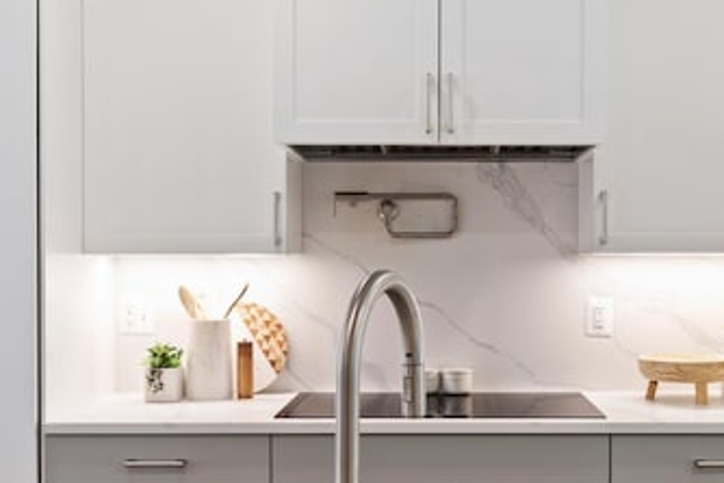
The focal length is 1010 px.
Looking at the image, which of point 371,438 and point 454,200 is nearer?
point 371,438

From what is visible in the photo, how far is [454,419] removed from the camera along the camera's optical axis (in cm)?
253

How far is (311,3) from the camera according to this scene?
9.00 feet

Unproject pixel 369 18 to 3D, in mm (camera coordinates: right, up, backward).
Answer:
(24, 595, -2734)

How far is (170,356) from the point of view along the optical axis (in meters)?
2.93

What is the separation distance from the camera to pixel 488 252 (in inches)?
123

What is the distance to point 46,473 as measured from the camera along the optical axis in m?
2.63

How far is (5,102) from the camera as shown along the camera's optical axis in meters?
2.69

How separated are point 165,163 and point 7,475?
0.93 metres

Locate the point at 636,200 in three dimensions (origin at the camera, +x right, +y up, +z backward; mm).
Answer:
(768, 116, -2772)

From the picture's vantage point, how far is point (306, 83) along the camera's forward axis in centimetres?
274

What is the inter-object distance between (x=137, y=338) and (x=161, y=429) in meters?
0.69

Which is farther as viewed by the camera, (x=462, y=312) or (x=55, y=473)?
(x=462, y=312)

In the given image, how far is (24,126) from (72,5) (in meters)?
0.42

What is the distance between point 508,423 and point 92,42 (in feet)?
5.17

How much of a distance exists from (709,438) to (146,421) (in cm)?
143

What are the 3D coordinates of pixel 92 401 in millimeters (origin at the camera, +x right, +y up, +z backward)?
(-779, -468, -2987)

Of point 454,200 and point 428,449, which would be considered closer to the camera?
point 428,449

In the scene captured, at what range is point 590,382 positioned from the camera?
307 cm

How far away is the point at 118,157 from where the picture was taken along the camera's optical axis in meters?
2.92

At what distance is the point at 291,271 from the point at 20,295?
0.83 m
